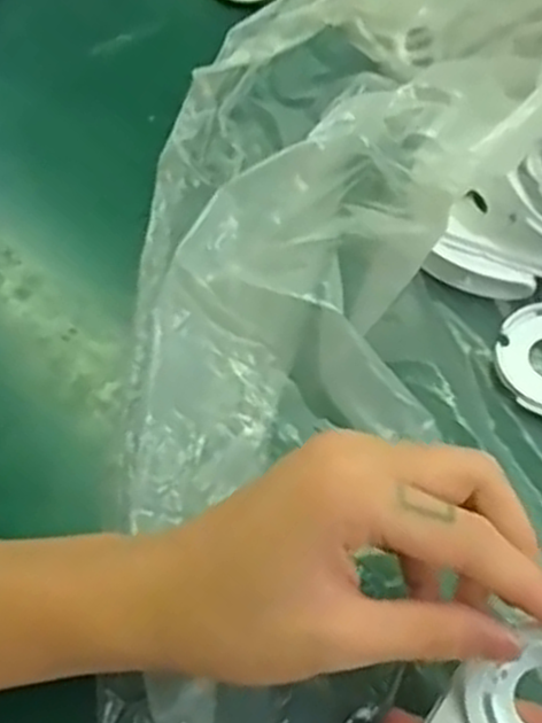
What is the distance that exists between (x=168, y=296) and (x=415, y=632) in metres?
0.170

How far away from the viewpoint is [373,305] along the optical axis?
38.2 centimetres

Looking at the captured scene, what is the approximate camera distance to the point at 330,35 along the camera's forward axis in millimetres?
488

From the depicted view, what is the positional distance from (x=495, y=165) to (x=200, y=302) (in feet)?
0.419

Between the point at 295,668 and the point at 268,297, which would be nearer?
the point at 295,668

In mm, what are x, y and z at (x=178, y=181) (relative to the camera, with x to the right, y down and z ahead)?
(-45, -86, 442)

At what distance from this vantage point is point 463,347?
418 millimetres

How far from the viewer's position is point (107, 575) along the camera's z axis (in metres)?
0.282

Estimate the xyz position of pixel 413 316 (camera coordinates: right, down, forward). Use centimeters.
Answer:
(6.5, -2.0, 42.0)

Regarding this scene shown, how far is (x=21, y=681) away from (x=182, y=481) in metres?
0.098

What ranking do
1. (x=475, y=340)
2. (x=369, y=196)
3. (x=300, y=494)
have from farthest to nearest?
(x=475, y=340) > (x=369, y=196) > (x=300, y=494)

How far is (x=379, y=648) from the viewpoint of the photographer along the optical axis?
271 millimetres

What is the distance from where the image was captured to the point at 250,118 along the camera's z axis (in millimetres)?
481

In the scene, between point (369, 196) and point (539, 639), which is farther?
point (369, 196)

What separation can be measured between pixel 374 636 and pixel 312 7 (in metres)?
0.319

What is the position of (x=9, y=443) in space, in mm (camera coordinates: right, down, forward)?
(-111, 35, 383)

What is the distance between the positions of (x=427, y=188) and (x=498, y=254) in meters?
0.083

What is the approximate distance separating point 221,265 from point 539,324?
14.8cm

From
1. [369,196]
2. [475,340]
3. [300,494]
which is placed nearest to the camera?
[300,494]

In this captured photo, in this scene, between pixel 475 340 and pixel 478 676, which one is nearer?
pixel 478 676

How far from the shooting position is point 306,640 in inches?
10.63

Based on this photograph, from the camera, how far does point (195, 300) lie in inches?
14.81

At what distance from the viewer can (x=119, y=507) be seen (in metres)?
0.354
